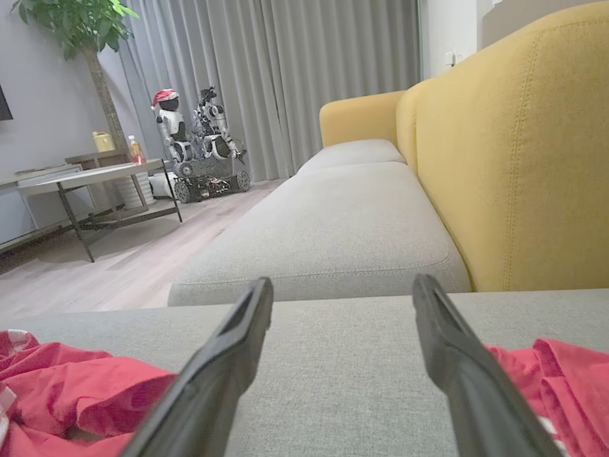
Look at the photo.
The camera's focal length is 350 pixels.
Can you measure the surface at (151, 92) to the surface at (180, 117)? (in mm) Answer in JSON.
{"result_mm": 519}
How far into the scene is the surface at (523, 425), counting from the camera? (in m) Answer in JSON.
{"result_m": 0.055}
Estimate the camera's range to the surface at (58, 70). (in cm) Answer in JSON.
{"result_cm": 308.2}
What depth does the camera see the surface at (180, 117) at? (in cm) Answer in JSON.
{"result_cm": 373.0}
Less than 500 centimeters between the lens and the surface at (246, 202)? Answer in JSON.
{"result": true}
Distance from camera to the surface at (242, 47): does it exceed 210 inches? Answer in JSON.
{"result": false}
